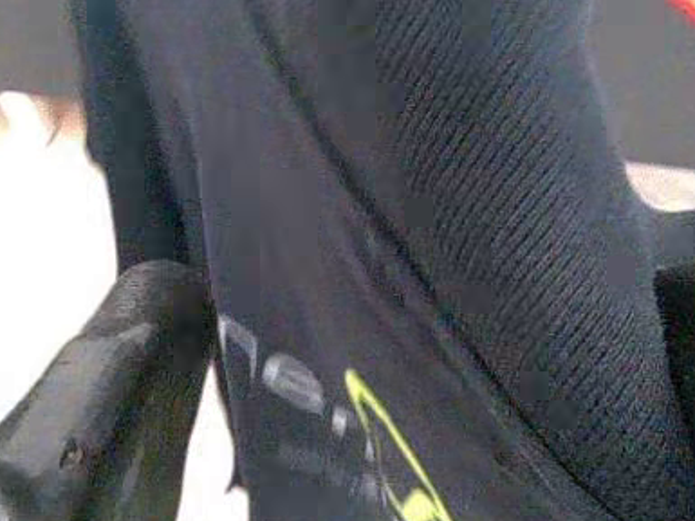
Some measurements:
1. Between pixel <399, 45> and pixel <551, 168>, what's the distance? Give it in cm.
1.8
2. Give the 3D distance separating pixel <22, 494> and pixel <360, 54>. Give it in cm.
4.9
3. Less than 4.1 centimetres between the lens and pixel <360, 54>? (yes/no)
No
4. Which of pixel <683, 265> and pixel <399, 45> is the camera farther from?
pixel <683, 265>
5. I'd like to know the distance between pixel <683, 265> and pixel <565, 27>. Give it in cm.
4.3
6. Pixel <565, 27> — depth? Give it in cm.
6.5
7. For this image, determine the depth of pixel <551, 168>. Give it in cm.
6.9
